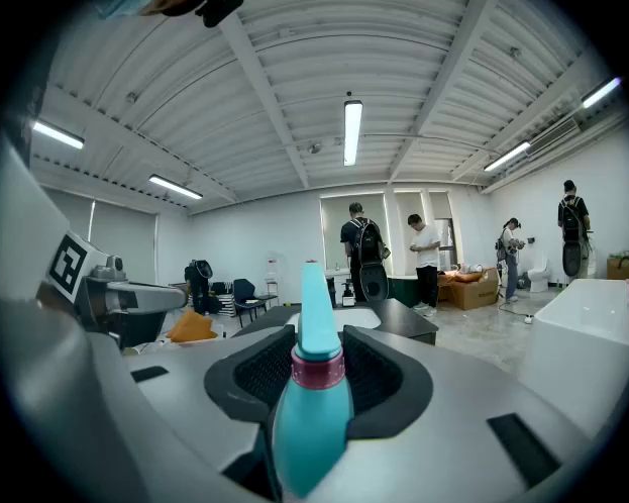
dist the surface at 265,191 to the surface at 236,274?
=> About 225 cm.
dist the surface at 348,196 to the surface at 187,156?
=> About 346 cm.
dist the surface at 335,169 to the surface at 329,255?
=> About 193 cm.
